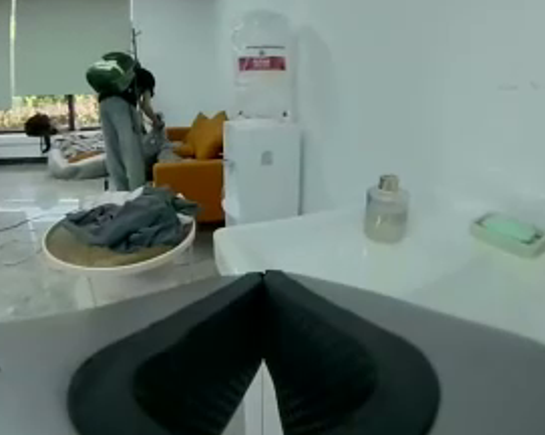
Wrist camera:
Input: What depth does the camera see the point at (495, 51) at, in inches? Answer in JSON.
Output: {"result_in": 17.6}
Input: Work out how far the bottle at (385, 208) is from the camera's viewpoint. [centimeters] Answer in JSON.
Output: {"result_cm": 45.9}
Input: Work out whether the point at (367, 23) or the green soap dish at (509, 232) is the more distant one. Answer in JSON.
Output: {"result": "point at (367, 23)"}
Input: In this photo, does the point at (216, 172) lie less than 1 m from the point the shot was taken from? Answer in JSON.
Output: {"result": false}
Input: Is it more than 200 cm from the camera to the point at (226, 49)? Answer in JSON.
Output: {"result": true}
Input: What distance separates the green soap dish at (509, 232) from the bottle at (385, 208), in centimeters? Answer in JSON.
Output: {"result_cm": 21.5}
